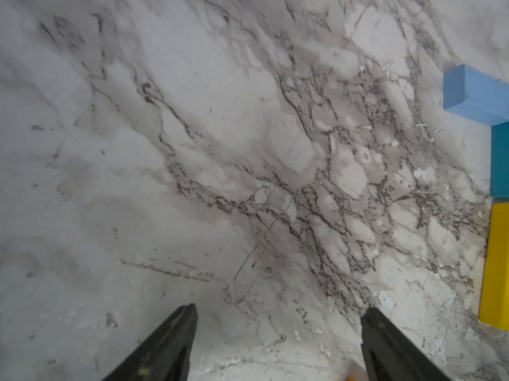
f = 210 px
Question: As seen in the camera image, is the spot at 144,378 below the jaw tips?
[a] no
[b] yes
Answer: b

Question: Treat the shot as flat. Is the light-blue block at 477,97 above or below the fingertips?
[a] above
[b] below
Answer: a

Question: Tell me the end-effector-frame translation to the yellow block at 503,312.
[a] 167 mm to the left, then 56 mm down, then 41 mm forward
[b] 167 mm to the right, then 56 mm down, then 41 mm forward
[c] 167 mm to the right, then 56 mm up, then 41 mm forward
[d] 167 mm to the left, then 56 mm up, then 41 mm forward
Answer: b

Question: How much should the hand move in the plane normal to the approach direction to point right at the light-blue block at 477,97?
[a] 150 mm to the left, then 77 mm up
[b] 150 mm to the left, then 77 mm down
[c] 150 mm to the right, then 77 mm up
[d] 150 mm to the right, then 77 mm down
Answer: c

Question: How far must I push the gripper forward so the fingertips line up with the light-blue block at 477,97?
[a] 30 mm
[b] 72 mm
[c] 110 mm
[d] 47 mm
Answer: c

